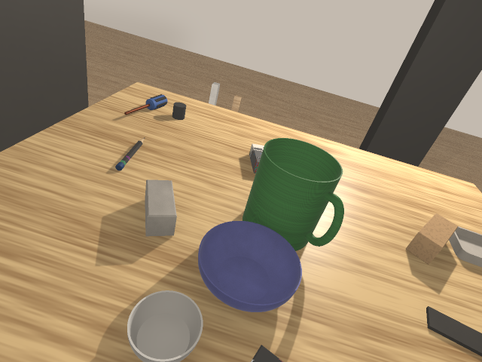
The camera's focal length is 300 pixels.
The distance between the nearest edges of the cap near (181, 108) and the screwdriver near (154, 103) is 29 millimetres.
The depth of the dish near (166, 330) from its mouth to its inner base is 21 millimetres.
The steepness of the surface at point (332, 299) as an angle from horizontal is 0 degrees.
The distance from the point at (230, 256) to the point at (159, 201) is 99 millimetres.
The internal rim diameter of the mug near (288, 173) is 89 millimetres.
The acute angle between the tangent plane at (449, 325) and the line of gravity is 90 degrees.
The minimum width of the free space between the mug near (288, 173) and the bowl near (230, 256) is 6 millimetres.
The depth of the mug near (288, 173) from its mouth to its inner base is 102 millimetres.
